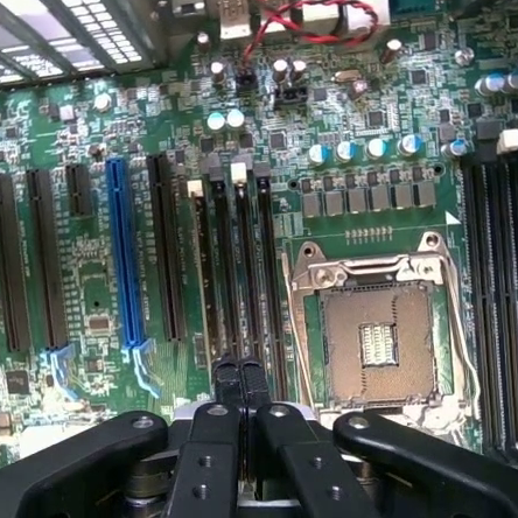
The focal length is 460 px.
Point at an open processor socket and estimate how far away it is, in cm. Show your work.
Position in the image: (377, 338)
Edges: (298, 346), (463, 333)
Size in pixels = √((463 − 298)² + (346 − 333)²) = 166 px
Actual size ≈ 7.5 cm
Depth = focal length × actual size / size in pixels = 460 × 7.5 / 166 = 20.8 cm
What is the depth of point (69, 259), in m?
0.233
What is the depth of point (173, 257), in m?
0.218
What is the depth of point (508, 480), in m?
0.080
